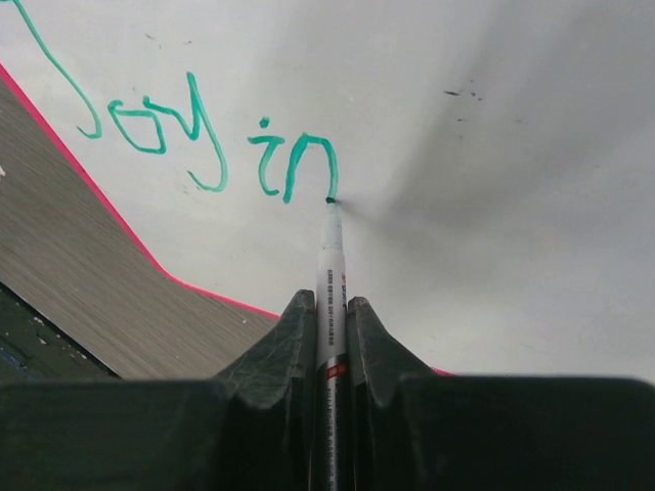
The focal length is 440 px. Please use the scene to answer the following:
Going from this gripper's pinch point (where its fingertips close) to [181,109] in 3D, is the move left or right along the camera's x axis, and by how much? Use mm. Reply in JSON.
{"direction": "left", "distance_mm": 60}

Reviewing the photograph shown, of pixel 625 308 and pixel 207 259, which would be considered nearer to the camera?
pixel 625 308

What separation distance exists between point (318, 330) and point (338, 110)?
7.5cm

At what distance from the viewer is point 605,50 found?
0.325 ft

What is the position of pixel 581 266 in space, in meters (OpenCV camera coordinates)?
(0.097, 0.008, 0.164)

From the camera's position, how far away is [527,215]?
154 millimetres

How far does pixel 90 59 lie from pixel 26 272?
0.342m

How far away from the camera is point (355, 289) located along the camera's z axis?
25.7cm

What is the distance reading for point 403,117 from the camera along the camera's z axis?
14.0 centimetres

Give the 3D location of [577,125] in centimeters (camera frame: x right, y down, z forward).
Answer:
(6.8, -3.3, 11.8)

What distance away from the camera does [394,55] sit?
0.402 feet

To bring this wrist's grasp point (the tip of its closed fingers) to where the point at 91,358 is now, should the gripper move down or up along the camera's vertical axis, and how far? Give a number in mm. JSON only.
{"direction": "down", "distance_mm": 89}

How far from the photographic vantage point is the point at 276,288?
30.2 centimetres

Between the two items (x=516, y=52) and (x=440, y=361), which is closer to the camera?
(x=516, y=52)

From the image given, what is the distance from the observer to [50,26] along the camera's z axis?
16.1 cm

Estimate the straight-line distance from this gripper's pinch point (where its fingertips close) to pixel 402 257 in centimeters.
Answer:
7.3

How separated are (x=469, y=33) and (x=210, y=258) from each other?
0.234m

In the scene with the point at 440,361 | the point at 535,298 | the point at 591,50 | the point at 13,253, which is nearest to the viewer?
the point at 591,50

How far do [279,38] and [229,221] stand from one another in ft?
0.437

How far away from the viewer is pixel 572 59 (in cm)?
10.4

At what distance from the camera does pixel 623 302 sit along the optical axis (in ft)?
0.563

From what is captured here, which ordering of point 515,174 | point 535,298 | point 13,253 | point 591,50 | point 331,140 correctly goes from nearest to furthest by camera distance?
1. point 591,50
2. point 515,174
3. point 331,140
4. point 535,298
5. point 13,253

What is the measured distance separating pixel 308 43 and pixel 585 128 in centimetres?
8.2

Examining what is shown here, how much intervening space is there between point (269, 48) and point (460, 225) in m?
0.095

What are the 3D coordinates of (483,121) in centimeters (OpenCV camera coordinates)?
(4.6, -3.6, 12.8)

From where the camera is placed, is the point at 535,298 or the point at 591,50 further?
the point at 535,298

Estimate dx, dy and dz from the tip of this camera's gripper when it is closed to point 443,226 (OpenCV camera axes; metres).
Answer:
(0.045, -0.028, 0.031)
